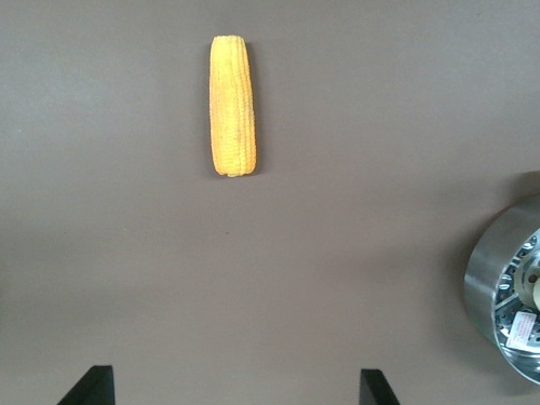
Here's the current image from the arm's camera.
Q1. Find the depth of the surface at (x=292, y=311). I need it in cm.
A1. approximately 56.2 centimeters

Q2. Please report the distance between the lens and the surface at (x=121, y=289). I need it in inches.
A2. approximately 21.9 inches

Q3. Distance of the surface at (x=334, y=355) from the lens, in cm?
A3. approximately 57.5 centimeters

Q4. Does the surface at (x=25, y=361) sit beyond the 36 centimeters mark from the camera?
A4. yes

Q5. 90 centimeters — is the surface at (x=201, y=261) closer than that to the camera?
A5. yes

